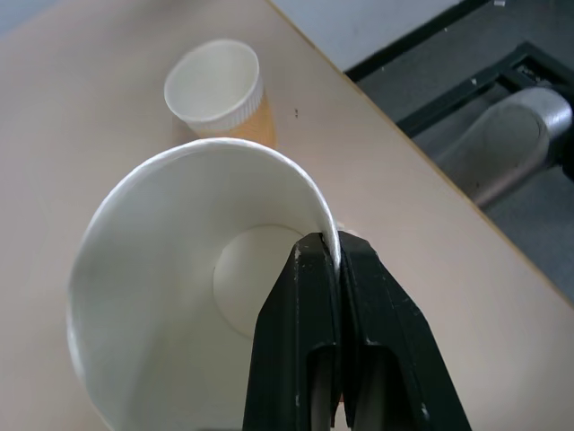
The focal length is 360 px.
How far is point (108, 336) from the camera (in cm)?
9.6
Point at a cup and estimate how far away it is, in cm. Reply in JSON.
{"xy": [213, 90], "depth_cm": 25.3}
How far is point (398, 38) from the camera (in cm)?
99.3
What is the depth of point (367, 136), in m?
0.293
